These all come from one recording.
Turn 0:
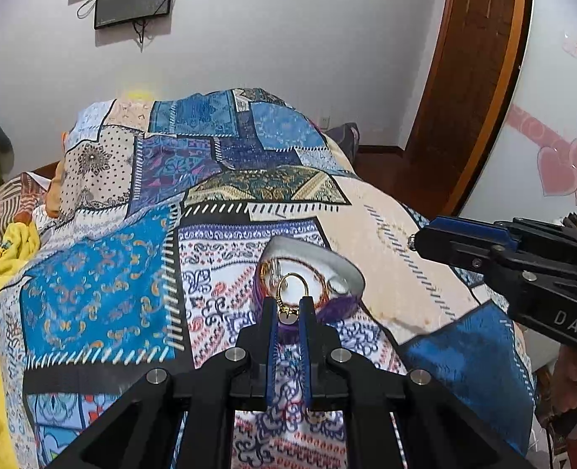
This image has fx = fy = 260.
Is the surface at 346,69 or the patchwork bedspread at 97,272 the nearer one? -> The patchwork bedspread at 97,272.
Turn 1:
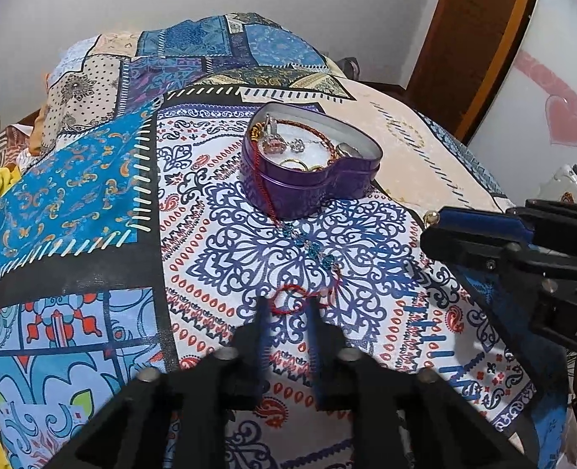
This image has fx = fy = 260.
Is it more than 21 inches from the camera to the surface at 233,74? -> No.
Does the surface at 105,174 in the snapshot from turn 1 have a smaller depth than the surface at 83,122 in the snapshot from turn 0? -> Yes.
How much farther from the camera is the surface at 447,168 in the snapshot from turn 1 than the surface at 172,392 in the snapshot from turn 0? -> 7.3 inches.
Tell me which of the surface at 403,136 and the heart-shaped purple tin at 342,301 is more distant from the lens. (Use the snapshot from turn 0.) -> The surface at 403,136.
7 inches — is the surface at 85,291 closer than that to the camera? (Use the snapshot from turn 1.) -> Yes.
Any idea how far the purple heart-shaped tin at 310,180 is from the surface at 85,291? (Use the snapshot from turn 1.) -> 5.4 inches.
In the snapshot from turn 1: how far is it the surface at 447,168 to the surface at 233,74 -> 10.7 inches.
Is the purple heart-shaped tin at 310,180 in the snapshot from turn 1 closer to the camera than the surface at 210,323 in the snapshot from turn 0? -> Yes.
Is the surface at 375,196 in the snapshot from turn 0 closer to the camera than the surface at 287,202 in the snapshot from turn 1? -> No.
